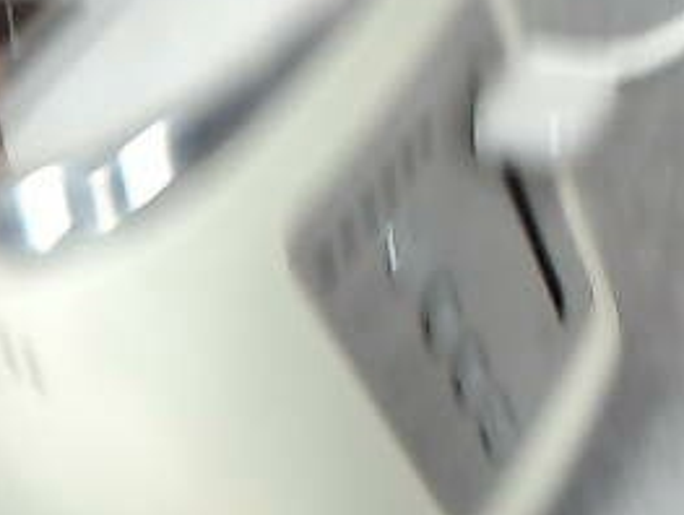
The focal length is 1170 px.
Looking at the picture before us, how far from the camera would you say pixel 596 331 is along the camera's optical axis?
0.330 meters

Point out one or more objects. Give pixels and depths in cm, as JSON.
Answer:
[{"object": "button", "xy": [534, 113], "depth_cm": 25.7}]

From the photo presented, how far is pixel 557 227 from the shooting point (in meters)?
0.302

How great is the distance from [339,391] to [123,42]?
8.0cm

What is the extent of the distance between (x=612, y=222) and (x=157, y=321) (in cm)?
23.4

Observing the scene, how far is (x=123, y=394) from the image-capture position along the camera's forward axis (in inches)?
9.50

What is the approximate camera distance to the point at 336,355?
247 millimetres

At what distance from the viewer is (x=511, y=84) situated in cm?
26.5

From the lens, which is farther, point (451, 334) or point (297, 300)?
point (451, 334)

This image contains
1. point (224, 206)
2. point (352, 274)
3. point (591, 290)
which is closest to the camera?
point (224, 206)

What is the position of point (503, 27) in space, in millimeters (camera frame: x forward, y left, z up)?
(274, -37, 53)

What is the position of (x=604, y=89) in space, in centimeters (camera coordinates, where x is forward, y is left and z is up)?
(25.6, -5.7, 3.7)

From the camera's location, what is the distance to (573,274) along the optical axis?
314 millimetres

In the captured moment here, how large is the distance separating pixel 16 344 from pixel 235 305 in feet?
0.144

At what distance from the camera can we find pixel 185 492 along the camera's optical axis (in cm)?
26.6

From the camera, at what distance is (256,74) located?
0.225 metres

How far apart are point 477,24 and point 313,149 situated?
58 millimetres

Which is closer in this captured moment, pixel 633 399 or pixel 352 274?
pixel 352 274
